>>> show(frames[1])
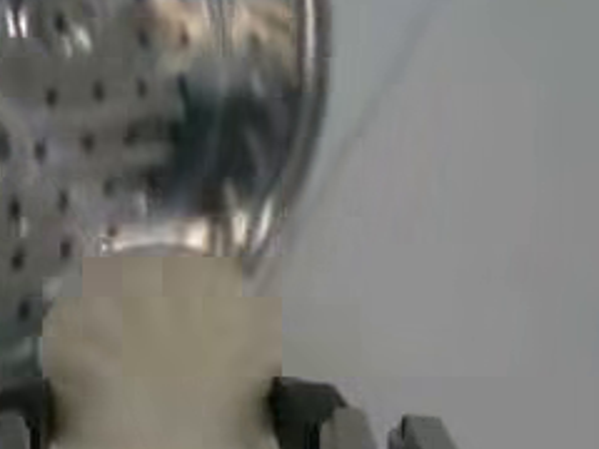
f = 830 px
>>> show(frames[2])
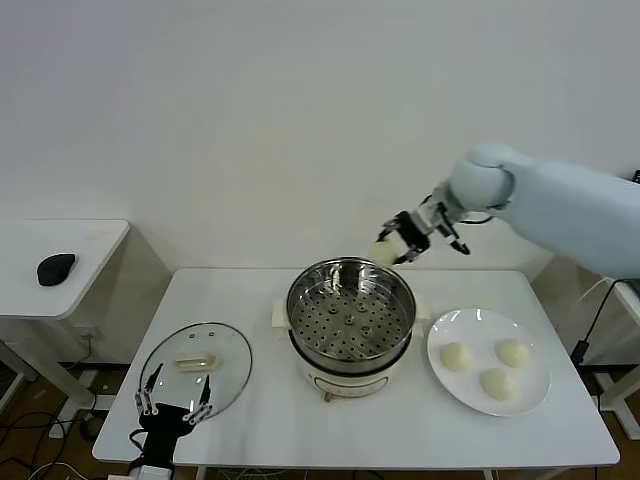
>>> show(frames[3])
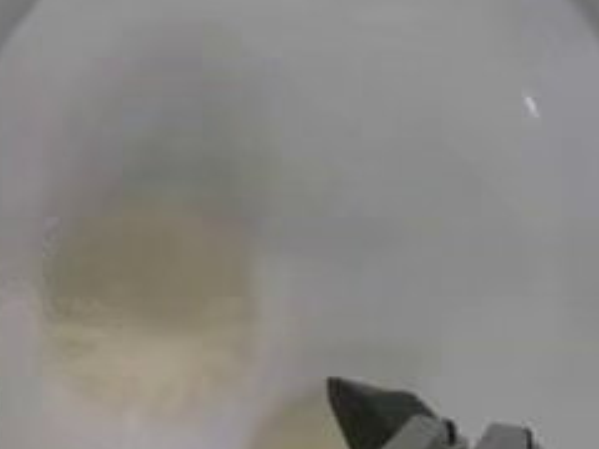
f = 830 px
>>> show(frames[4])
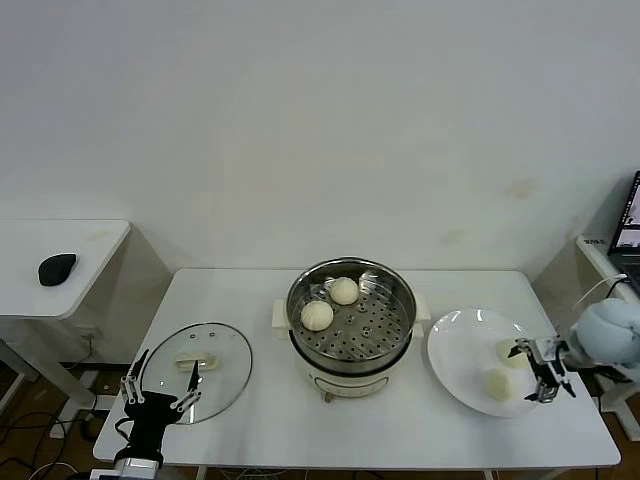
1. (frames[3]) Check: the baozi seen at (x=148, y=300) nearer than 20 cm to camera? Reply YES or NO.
NO.
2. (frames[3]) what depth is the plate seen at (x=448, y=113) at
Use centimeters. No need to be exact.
About 36 cm.
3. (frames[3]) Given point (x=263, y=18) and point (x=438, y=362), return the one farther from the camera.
Point (x=438, y=362).
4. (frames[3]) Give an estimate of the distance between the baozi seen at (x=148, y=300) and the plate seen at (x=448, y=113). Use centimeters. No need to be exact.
About 15 cm.
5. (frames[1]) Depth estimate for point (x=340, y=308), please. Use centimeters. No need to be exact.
About 69 cm.
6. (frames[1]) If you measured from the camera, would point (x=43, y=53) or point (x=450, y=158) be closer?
Point (x=43, y=53).
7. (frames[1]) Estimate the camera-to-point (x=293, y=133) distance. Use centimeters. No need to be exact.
About 38 cm.
